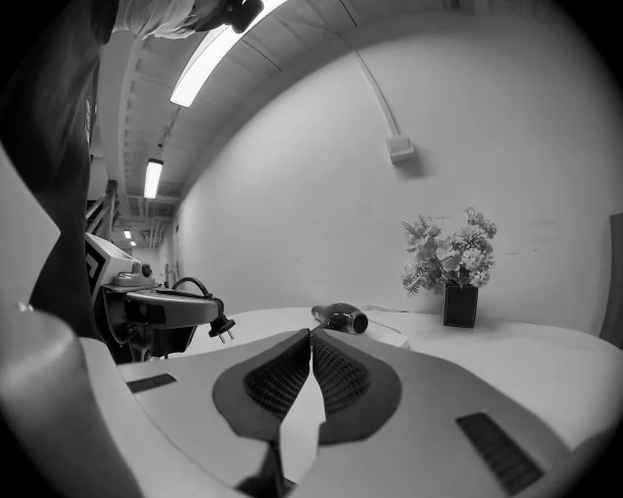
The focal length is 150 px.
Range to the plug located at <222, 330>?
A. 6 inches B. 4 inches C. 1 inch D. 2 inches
A

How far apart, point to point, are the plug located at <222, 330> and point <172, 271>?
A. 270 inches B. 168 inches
B

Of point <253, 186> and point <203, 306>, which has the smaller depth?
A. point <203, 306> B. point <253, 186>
A

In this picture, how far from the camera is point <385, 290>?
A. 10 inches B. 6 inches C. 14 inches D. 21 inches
D

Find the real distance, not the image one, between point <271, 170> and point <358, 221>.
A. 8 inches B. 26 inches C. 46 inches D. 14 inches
B

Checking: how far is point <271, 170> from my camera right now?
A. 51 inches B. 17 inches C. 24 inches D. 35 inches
D

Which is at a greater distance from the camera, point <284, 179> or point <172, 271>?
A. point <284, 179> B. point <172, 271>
B

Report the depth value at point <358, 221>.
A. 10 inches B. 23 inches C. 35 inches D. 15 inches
B

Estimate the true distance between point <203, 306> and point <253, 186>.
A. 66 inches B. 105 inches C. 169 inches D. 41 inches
D

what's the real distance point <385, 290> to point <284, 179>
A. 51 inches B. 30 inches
B

